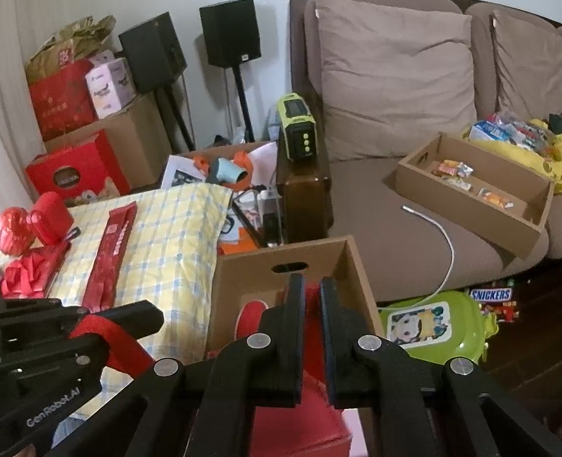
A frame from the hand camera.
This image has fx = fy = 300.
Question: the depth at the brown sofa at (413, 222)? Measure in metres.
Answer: roughly 0.622 metres

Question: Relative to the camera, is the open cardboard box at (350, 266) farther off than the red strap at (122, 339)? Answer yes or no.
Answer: yes

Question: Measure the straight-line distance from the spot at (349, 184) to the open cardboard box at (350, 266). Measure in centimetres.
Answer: roughly 33.3 centimetres

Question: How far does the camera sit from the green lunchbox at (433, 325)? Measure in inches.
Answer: roughly 21.5 inches

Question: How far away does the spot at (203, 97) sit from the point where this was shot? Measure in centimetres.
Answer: roughly 112.9 centimetres

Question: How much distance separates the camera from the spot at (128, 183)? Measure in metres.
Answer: roughly 0.903 metres

